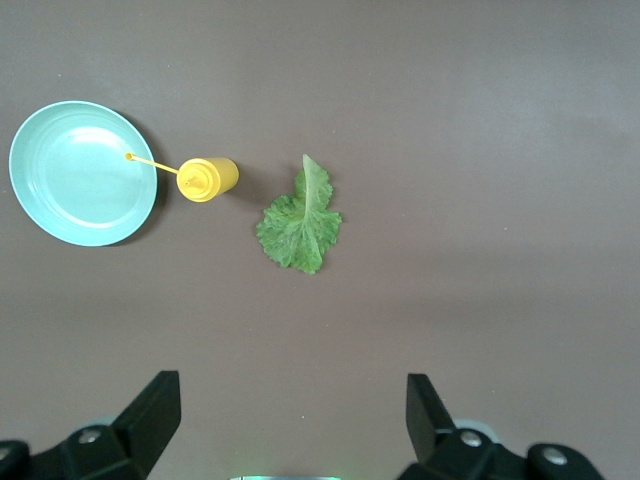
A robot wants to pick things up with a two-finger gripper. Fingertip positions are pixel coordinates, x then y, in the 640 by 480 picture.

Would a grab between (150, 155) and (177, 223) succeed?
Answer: No

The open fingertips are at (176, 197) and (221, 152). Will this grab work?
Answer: Yes

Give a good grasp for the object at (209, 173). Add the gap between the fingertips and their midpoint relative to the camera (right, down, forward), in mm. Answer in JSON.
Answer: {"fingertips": [[195, 204], [203, 153]], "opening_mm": 59, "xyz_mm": [-141, -72, 443]}

